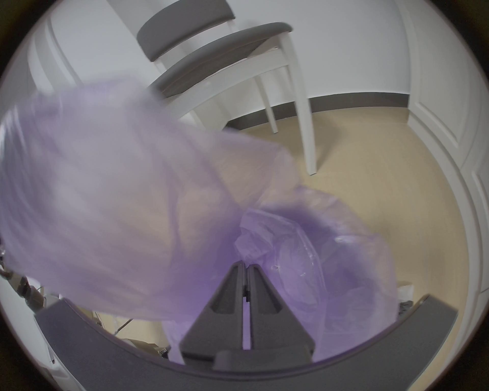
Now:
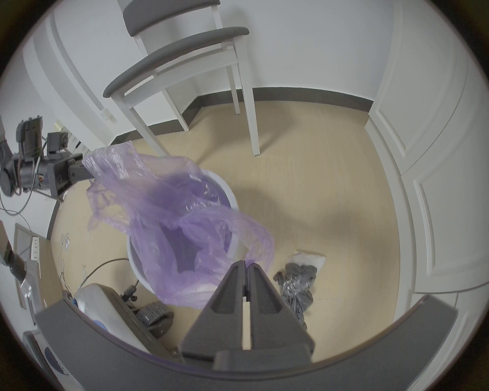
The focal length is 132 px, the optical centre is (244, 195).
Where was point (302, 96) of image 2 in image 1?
[337, 103]
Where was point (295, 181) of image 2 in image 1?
[365, 199]
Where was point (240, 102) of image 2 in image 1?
[274, 121]
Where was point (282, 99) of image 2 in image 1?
[317, 110]
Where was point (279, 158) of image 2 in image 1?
[339, 174]
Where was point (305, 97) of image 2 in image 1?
[340, 104]
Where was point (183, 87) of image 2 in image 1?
[213, 113]
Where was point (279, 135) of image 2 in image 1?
[329, 148]
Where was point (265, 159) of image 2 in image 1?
[324, 178]
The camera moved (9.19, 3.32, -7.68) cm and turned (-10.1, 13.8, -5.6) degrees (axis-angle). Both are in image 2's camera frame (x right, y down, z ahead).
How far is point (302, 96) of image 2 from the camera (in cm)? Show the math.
Same point in image 1: (337, 103)
Lens distortion: too large to triangulate
Estimated depth ≈ 65.5 cm
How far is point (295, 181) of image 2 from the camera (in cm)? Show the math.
Same point in image 1: (365, 199)
Lens distortion: too large to triangulate
Estimated depth ≈ 45.9 cm
